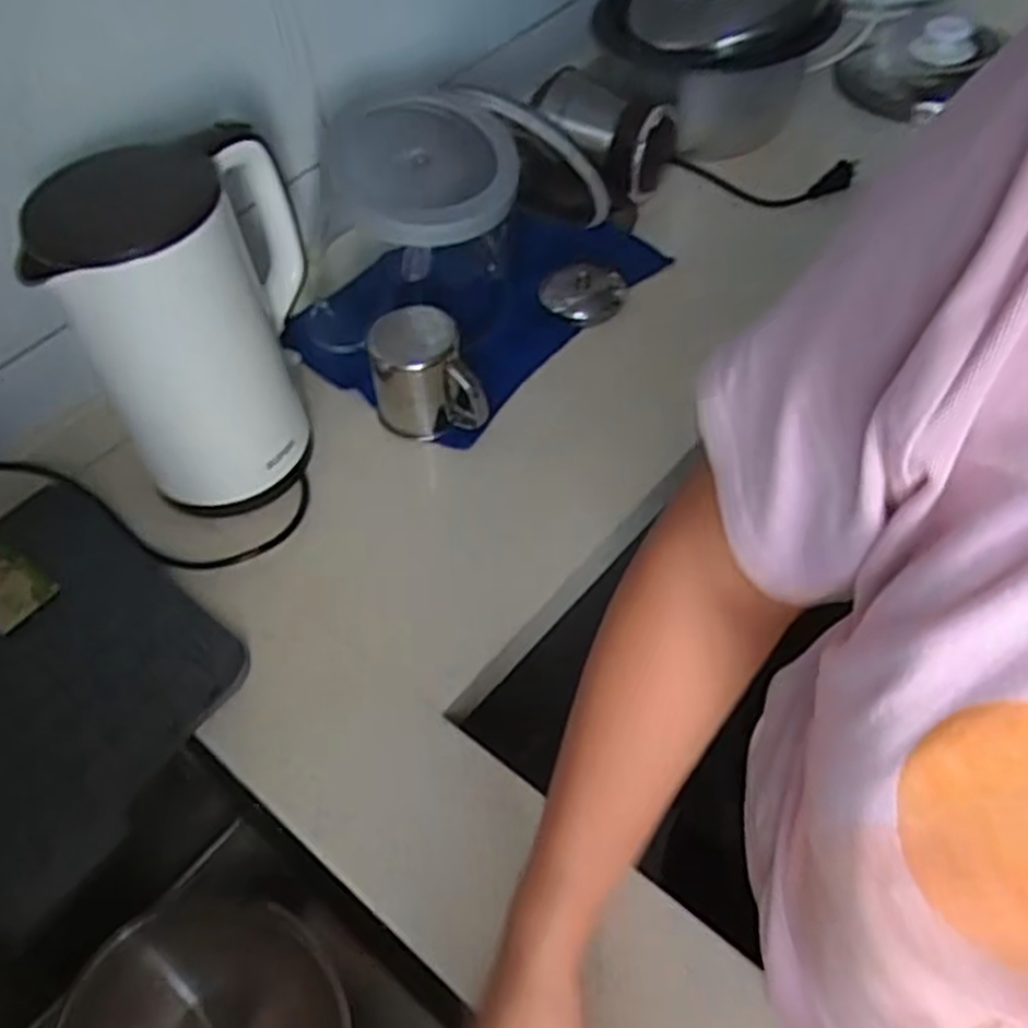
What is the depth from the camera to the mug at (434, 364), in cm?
71.2
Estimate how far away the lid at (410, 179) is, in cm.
68.3
